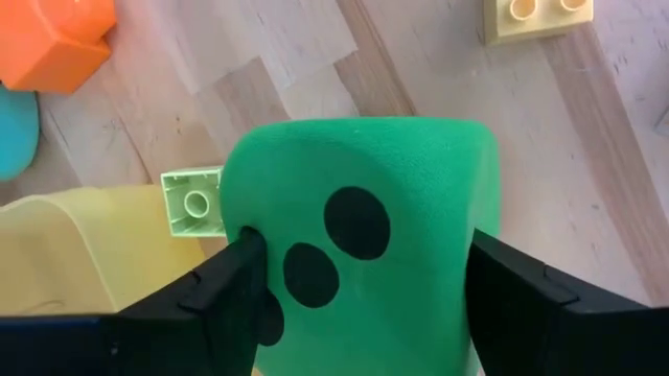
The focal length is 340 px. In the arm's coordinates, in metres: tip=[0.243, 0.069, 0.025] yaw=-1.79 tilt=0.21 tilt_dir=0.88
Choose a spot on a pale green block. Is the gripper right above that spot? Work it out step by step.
Pale green block: at (191, 183)
Where the gripper would land: (365, 244)
Gap right in the image: about -0.074 m
Gap up in the image: about 0.011 m
Image right, in the arm's axes = (cos(yaw), sin(yaw)) = (cos(-1.79), sin(-1.79)) = (-0.217, -0.976)
Image up, in the arm's axes = (-sin(yaw), cos(yaw)) = (0.976, -0.217)
Move = gap right * image right + gap up * image up = -0.074 * (-0.217, -0.976) + 0.011 * (0.976, -0.217) = (0.027, 0.070) m
New position = tip + move = (0.243, 0.069) + (0.027, 0.070) = (0.270, 0.139) m
Length of the move = sqrt(0.027^2 + 0.070^2) = 0.075 m
Lined up (within 0.02 m)? 0.075 >= 0.02, so no
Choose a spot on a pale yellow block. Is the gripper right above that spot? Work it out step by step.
Pale yellow block: at (518, 20)
Where the gripper would land: (365, 244)
Gap right in the image: about 0.047 m
Gap up in the image: about 0.071 m
Image right, in the arm's axes = (cos(yaw), sin(yaw)) = (cos(-1.79), sin(-1.79)) = (-0.217, -0.976)
Image up, in the arm's axes = (-sin(yaw), cos(yaw)) = (0.976, -0.217)
Move = gap right * image right + gap up * image up = 0.047 * (-0.217, -0.976) + 0.071 * (0.976, -0.217) = (0.059, -0.061) m
New position = tip + move = (0.243, 0.069) + (0.059, -0.061) = (0.302, 0.008) m
Length of the move = sqrt(0.059^2 + (-0.061)^2) = 0.085 m
Lined up (within 0.02 m)? 0.085 >= 0.02, so no
